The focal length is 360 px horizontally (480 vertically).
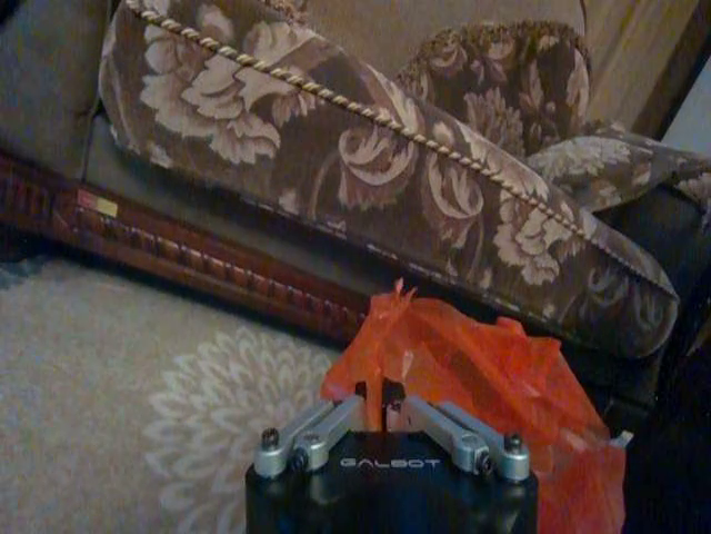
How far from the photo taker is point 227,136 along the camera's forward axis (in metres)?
0.526

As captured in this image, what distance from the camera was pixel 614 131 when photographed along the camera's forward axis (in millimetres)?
1402

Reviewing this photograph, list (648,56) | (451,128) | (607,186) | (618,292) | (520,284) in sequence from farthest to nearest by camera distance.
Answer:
(648,56) → (607,186) → (618,292) → (520,284) → (451,128)

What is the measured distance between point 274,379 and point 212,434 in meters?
0.162

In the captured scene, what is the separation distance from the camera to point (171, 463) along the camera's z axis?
1.668ft

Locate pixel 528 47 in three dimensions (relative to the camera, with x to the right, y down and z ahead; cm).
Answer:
(62.6, -62.0, 132.8)

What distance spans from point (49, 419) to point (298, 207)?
15.87 inches

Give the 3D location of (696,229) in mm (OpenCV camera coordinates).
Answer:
(917, -83, 974)

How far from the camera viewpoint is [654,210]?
3.401 ft

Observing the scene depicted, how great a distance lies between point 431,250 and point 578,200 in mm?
671

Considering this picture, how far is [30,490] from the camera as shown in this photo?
0.422m

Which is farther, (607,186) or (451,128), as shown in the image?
(607,186)

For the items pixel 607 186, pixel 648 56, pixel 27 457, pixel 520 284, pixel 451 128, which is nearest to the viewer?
pixel 27 457

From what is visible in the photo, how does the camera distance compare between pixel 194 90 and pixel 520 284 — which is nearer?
pixel 194 90

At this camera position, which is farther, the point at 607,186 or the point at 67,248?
the point at 607,186

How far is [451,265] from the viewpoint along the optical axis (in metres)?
0.677

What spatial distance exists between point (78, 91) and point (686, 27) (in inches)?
126.48

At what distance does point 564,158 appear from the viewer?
117.6cm

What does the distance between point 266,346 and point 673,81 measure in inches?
119.06

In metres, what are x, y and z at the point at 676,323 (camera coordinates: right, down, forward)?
(0.895, 0.111, 1.010)

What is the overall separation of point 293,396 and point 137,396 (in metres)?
0.266

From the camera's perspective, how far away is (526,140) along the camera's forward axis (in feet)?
4.423

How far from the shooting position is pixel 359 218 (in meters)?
0.612
